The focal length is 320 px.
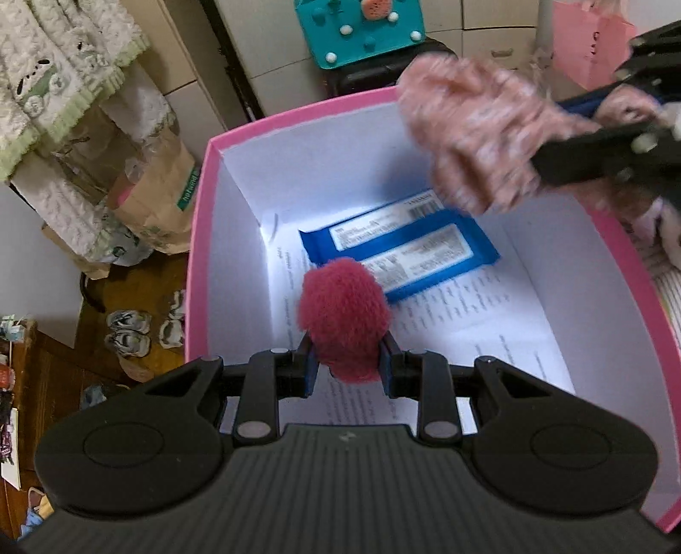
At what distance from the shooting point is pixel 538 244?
0.620ft

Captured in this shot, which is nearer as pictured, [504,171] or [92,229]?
[504,171]

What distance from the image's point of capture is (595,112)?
0.255 feet

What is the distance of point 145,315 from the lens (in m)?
1.08

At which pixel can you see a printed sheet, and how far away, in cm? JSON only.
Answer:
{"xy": [490, 315], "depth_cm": 21.5}

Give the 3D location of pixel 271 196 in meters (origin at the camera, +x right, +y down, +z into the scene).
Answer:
(-0.057, -0.065, 0.251)

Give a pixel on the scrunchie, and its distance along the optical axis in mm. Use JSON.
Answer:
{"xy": [478, 131], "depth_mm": 90}

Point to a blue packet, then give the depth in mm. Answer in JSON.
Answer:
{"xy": [401, 251], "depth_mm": 238}

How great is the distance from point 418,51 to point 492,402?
34.68 inches

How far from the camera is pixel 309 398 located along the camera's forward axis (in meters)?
0.21

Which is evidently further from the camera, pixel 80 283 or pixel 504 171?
pixel 80 283

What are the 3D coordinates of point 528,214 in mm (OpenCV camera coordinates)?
(131, -43, 192)

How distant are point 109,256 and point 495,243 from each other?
116.0 cm

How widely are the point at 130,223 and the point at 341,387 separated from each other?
903 millimetres

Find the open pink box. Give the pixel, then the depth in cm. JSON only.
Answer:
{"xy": [200, 238], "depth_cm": 15.9}

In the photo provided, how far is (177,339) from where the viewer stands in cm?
98.4

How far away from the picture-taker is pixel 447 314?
22.3 cm

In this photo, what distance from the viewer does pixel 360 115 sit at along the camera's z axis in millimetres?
200

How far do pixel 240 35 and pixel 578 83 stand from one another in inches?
40.29

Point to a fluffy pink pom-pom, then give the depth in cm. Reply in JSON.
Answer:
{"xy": [343, 315], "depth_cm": 13.8}

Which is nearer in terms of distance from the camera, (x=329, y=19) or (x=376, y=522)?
(x=376, y=522)

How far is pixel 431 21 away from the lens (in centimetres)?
73.8
